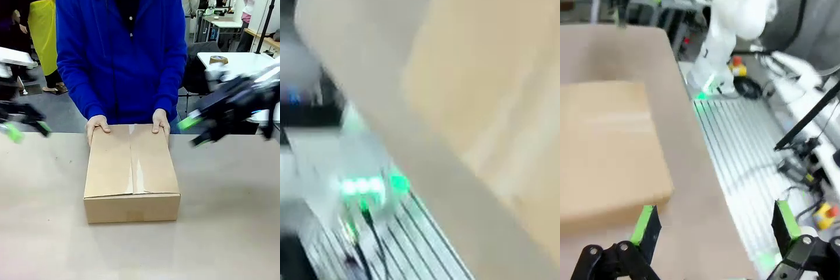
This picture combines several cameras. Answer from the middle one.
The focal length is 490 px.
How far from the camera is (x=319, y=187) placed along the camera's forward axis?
0.751 m

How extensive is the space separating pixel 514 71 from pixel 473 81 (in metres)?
0.038

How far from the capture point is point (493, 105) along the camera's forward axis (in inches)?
12.46

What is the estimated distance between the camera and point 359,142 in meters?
0.795

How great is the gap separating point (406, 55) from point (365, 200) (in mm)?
305

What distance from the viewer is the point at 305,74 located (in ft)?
7.683

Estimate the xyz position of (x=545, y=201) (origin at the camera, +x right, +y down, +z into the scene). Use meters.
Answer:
(0.074, 0.035, 0.281)

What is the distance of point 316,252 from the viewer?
1014 millimetres

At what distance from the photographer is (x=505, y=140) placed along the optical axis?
1.007ft

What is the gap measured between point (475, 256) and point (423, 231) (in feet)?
0.928

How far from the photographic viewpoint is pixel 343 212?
795 millimetres

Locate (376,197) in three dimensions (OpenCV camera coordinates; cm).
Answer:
(-7.0, 9.3, 79.1)

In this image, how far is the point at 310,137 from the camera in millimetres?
750

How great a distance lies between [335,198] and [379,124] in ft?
0.718

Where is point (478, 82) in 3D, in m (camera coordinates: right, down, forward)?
(0.039, -0.039, 0.328)

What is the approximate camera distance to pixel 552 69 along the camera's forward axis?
280mm
